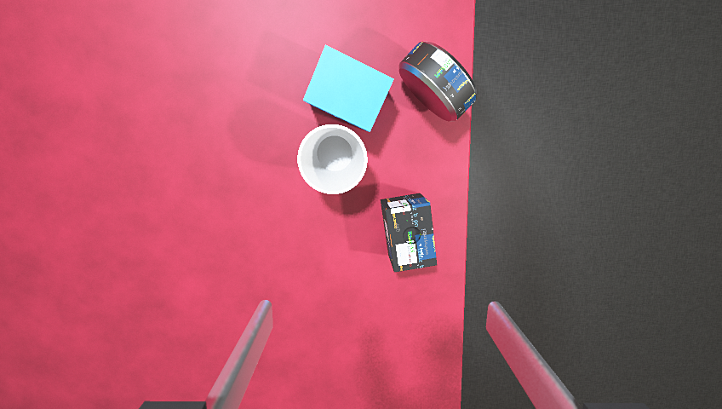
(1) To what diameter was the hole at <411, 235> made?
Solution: ~2.1 centimetres.
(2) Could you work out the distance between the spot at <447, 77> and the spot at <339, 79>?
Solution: ~10.3 centimetres.
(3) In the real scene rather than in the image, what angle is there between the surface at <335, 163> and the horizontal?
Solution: ~0°.
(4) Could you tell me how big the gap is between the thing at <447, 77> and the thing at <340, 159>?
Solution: ~8.0 centimetres.
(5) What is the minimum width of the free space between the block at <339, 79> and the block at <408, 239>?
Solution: ~8.7 centimetres.
